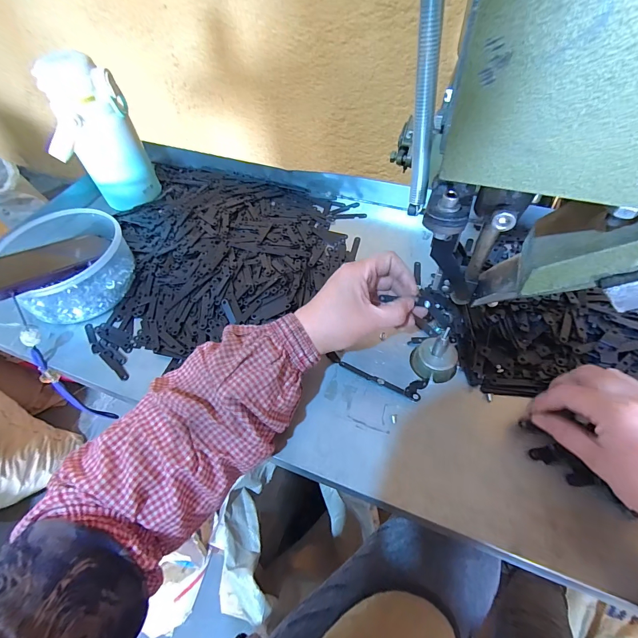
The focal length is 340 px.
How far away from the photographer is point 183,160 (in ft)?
1.990

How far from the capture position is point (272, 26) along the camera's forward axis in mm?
1060

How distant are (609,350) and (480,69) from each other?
0.323 metres

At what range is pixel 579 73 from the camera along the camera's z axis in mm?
124

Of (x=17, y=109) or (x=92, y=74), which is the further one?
(x=17, y=109)

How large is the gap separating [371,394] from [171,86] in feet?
5.041

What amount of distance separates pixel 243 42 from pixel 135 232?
986 mm

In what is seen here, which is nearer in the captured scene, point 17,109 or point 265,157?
point 265,157

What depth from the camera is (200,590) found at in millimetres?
919

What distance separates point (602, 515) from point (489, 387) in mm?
126

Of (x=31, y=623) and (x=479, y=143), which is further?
(x=31, y=623)

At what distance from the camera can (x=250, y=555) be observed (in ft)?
1.950

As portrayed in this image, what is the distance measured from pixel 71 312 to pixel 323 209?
36.8cm

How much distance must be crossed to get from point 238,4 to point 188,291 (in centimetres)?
111.8

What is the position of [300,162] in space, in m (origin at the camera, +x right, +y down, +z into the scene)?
(-0.074, -0.624, 1.361)

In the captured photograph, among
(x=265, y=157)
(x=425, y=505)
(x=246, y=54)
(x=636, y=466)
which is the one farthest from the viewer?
(x=265, y=157)

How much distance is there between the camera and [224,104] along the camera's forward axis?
1.318 meters

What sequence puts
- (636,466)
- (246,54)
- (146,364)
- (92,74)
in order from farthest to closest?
1. (246,54)
2. (92,74)
3. (146,364)
4. (636,466)

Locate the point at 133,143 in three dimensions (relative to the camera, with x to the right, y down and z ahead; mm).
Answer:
(-276, -261, 507)

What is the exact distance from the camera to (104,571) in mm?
220

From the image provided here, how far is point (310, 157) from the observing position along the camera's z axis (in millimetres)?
1325

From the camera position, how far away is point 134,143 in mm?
507

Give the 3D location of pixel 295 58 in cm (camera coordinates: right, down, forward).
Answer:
(-7.6, -84.0, 109.8)
